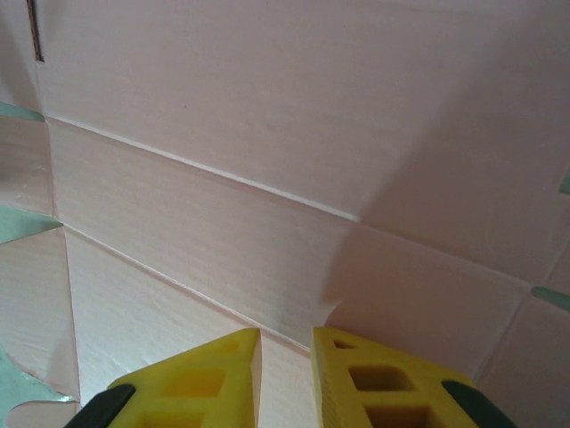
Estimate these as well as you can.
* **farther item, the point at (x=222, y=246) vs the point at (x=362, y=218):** point at (x=222, y=246)
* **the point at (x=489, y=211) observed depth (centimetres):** 6.6
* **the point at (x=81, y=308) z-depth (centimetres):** 14.9
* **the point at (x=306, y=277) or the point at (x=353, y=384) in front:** point at (x=353, y=384)
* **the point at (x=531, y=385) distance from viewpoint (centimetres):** 7.2
